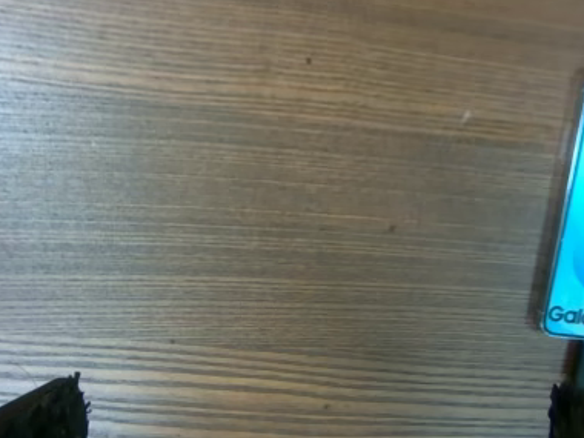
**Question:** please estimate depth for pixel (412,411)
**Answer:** 26.9 centimeters

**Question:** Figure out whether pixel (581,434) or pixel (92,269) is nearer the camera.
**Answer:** pixel (581,434)

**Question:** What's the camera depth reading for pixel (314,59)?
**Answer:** 24.7 centimeters

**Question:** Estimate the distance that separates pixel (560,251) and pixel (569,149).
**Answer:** 5.5 centimeters

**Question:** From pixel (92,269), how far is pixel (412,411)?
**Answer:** 18.4 centimeters

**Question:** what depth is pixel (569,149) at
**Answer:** 26.0 centimeters

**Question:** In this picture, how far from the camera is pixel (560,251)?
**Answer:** 26.1 centimeters

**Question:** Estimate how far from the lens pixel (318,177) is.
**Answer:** 25.3 centimeters

